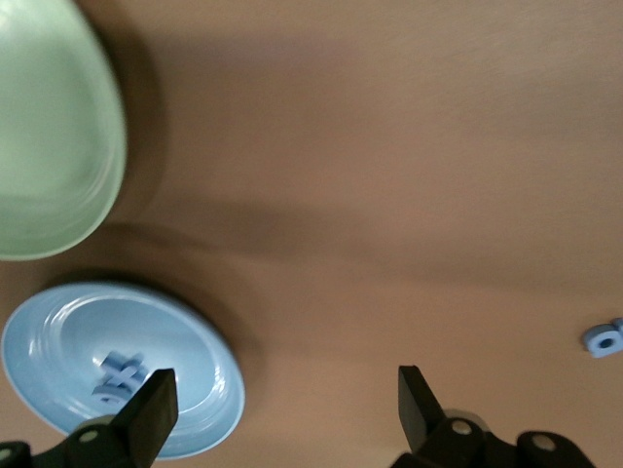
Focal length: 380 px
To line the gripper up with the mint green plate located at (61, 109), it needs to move 0.14 metres left.
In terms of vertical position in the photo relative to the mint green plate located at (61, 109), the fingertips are further down.
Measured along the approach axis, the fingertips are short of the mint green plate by 0.08 metres.
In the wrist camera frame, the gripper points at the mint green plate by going up.
